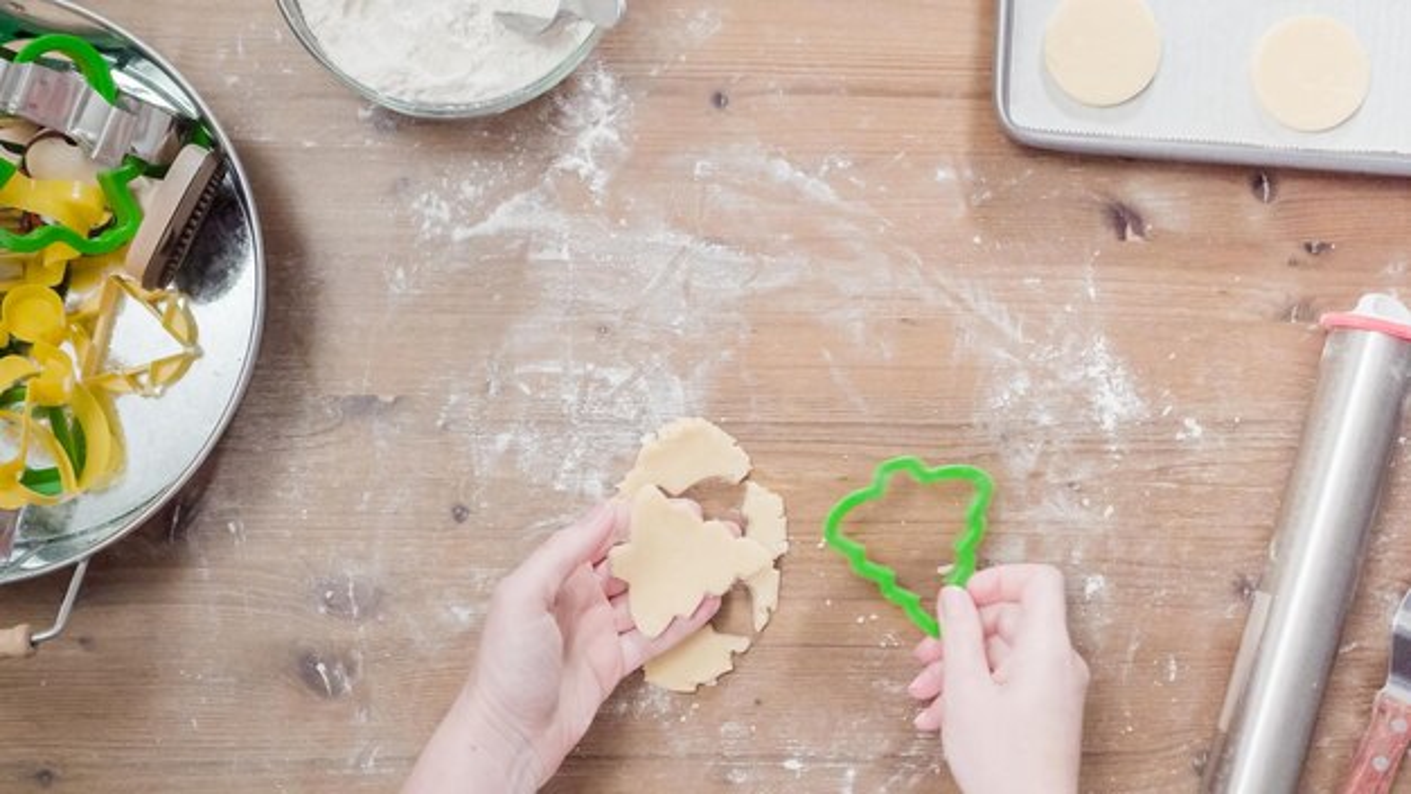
The distance separating the round dough circle on baking sheet seen at (1310, 73) and the spot at pixel (1407, 334) is roughly 16 centimetres.
The distance separating the green cookie cutter seen at (889, 574) and the spot at pixel (188, 416) is roughly 40 centimetres.
The distance separating the spot at pixel (1394, 375) and the spot at pixel (675, 156) is roughly 42 centimetres.
The range from the camera to the round dough circle on baking sheet seen at (1310, 73) is 118 centimetres.
From where the picture was taken, the green cookie cutter seen at (889, 574) is about 117 centimetres away.
